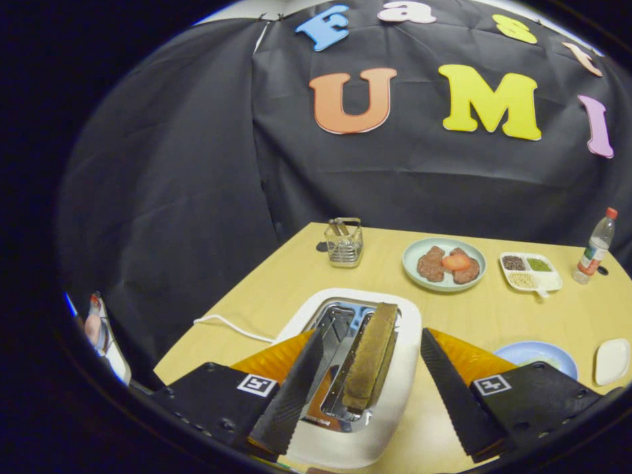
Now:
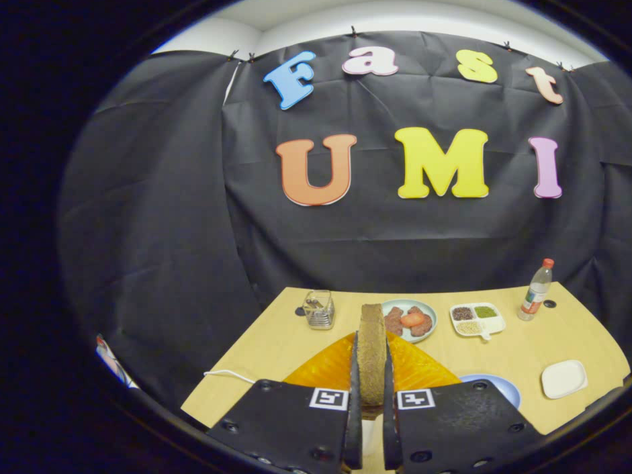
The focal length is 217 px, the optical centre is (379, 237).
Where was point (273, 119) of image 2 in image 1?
[306, 60]
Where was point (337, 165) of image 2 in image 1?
[375, 95]
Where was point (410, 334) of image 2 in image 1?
[453, 280]
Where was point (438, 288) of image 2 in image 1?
[483, 234]
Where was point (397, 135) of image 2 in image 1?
[442, 69]
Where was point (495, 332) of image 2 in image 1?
[551, 290]
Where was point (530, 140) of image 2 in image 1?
[580, 97]
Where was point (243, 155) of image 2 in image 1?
[273, 91]
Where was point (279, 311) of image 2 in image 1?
[296, 248]
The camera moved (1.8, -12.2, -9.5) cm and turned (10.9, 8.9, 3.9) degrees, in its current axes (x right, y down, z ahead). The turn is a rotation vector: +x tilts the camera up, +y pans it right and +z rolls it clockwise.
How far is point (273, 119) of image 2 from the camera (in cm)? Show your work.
Match in image 1: (306, 60)
Lens distortion: too large to triangulate
Estimated depth ≈ 69.5 cm
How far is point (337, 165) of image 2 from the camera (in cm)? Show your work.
Match in image 1: (375, 95)
Lens distortion: too large to triangulate
Estimated depth ≈ 75.1 cm
